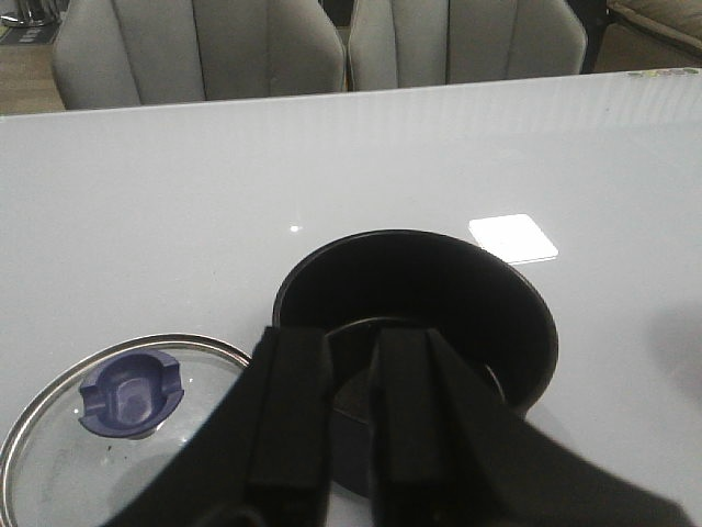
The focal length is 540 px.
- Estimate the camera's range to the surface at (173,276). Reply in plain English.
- In this image, the depth of the surface at (173,276) is roughly 49 centimeters.
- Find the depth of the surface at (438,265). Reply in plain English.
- From the lens, the surface at (438,265) is about 41 centimeters away.
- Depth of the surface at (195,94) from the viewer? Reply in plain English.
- The surface at (195,94) appears at a camera distance of 103 centimeters.
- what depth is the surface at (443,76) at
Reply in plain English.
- Relative to the camera, the surface at (443,76) sits at a depth of 114 centimeters.
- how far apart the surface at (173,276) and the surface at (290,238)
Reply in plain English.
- The distance separating the surface at (173,276) and the surface at (290,238) is roughly 11 centimeters.
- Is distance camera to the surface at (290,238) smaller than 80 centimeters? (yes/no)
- yes
